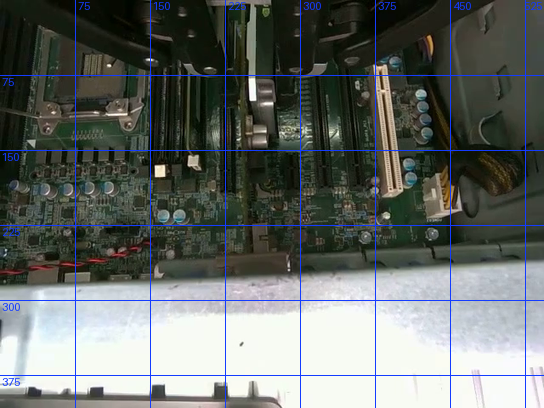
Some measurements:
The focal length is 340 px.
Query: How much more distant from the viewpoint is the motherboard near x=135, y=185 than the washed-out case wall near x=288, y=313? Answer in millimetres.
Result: 160 millimeters
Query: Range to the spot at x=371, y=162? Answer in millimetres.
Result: 217 millimeters
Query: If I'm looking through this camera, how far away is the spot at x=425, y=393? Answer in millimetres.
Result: 203 millimeters
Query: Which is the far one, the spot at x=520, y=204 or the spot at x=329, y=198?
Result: the spot at x=329, y=198
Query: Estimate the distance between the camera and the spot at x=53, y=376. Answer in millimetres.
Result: 55 millimeters
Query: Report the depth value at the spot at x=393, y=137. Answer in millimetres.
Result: 207 millimeters
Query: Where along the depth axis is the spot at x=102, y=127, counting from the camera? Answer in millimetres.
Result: 225 millimeters
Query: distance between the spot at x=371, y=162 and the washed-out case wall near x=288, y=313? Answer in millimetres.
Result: 177 millimeters
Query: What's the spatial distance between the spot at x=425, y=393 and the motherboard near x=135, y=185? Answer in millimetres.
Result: 224 millimeters
